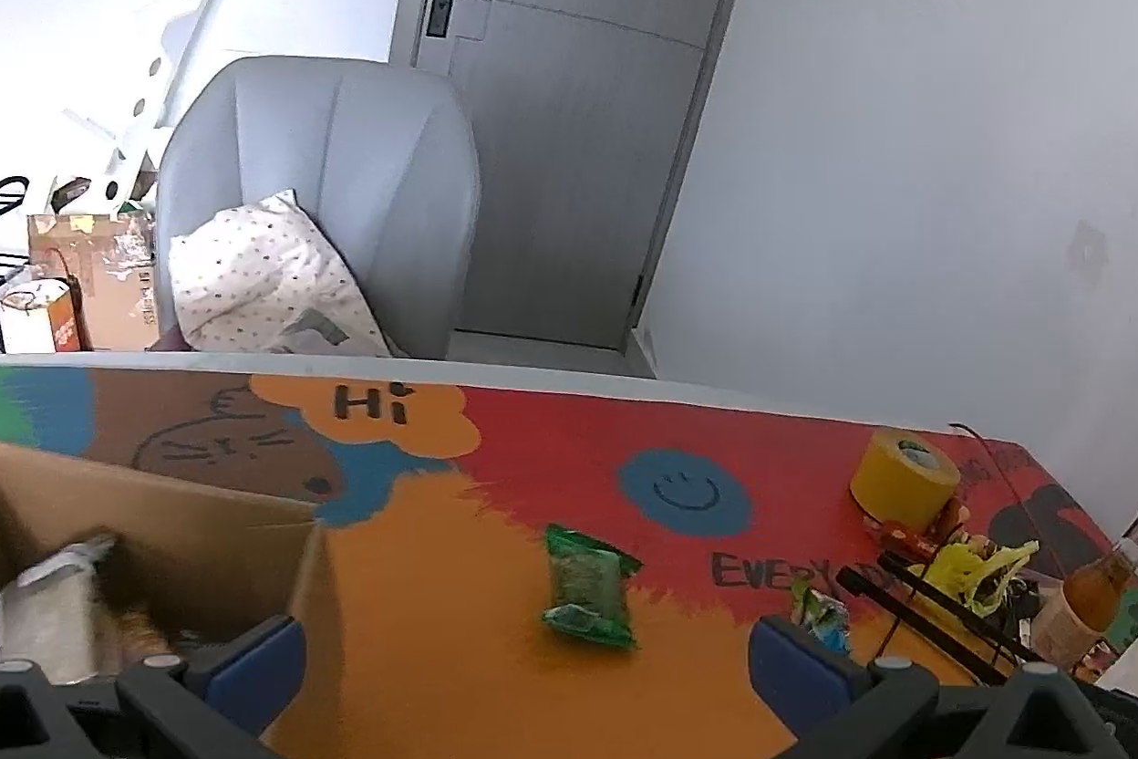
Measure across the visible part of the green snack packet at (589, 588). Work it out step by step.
Actual span ≈ 5.3 cm
Edges: (586, 641), (593, 538)
Span in pixels = √((593 - 586)² + (641 - 538)²) = 103 px
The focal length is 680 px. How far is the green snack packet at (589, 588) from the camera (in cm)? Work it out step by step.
Depth = focal length · actual span / span in pixels = 680 · 5.3 / 103 = 35.0 cm
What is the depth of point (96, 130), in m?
1.302
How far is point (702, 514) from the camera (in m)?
0.434
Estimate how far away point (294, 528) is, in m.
0.225
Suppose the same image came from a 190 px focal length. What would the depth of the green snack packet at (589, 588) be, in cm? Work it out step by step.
Depth = focal length · actual span / span in pixels = 190 · 5.3 / 103 = 9.8 cm
